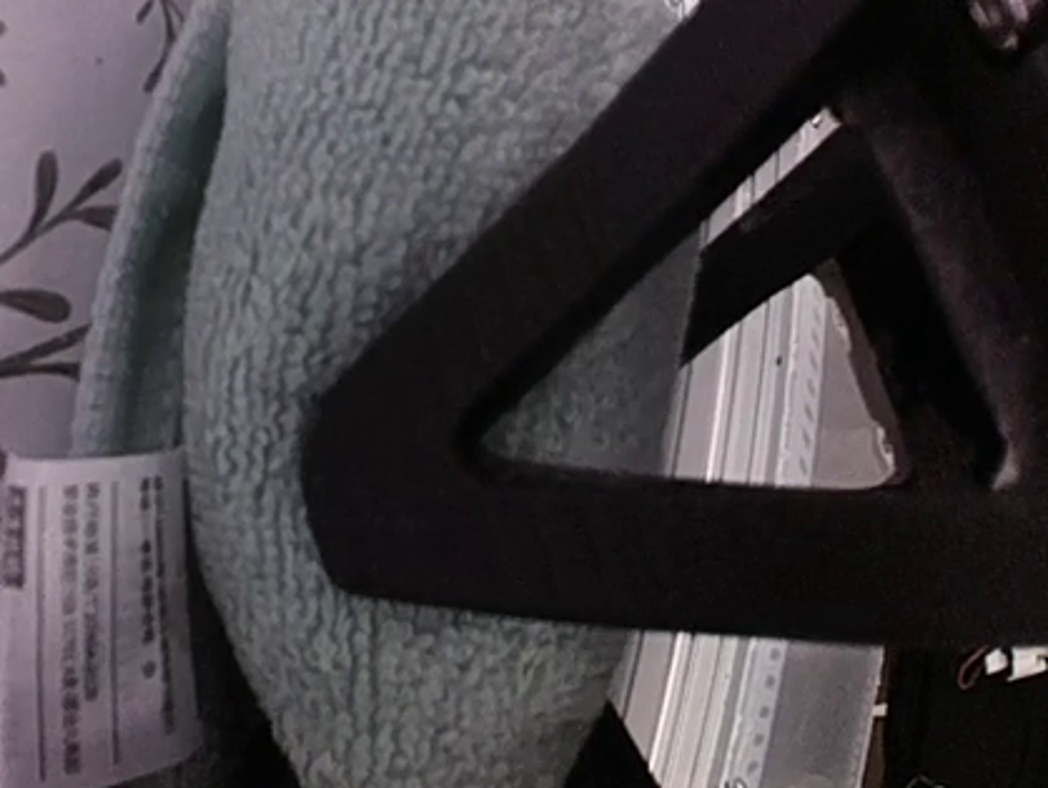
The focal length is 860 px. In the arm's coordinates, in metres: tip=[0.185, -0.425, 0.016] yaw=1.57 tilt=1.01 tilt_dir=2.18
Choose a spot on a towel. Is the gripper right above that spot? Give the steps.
Towel: at (362, 94)
Spot straight below the gripper: (315, 662)
Offset right in the picture ~ -0.026 m, ignoring height (the point only appears right of the landing spot because of the viewpoint)
Offset up in the picture ~ 0.065 m
Picture right, in the arm's axes = (cos(yaw), sin(yaw)) = (cos(1.57), sin(1.57)) = (0.001, 1.000)
Picture up, in the arm's axes = (-sin(yaw), cos(yaw)) = (-1.000, 0.001)
Move = offset right * picture right + offset up * picture up = -0.026 * (0.001, 1.000) + 0.065 * (-1.000, 0.001) = (-0.065, -0.026) m
Goal = tip + move = (0.185, -0.425) + (-0.065, -0.026) = (0.120, -0.451) m
Distance to move = sqrt((-0.065)**2 + (-0.026)**2) = 0.070 m
Lined up (within 0.02 m)? 0.070 >= 0.02, so no
